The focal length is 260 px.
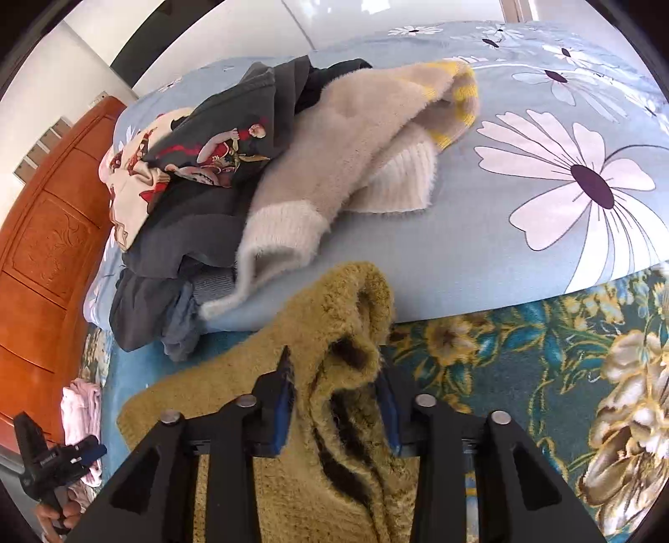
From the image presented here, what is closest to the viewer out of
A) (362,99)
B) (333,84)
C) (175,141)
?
(175,141)

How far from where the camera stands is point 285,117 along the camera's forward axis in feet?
0.622

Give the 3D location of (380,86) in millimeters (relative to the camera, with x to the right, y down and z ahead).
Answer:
(40, -170, 167)

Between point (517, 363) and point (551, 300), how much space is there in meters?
0.059

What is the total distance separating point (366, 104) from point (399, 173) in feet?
0.213

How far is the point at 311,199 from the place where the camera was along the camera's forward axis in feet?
0.567

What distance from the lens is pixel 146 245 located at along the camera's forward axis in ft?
0.597

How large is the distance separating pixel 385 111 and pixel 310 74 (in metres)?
0.162

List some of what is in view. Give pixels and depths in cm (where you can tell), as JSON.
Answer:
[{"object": "wooden headboard", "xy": [46, 251]}, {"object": "beige fluffy sweater", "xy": [356, 167], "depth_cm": 16.5}]

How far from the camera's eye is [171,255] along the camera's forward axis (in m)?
0.169

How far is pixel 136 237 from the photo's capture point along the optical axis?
18.5 centimetres

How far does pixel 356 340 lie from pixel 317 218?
0.355 ft

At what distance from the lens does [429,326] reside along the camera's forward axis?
19.2 centimetres

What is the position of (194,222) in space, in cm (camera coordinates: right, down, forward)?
(-10.8, -5.0, 17.3)

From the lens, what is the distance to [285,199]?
6.96 inches

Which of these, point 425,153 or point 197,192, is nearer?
point 425,153

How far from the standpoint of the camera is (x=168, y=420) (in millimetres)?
61

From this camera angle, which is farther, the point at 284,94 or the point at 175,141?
the point at 284,94
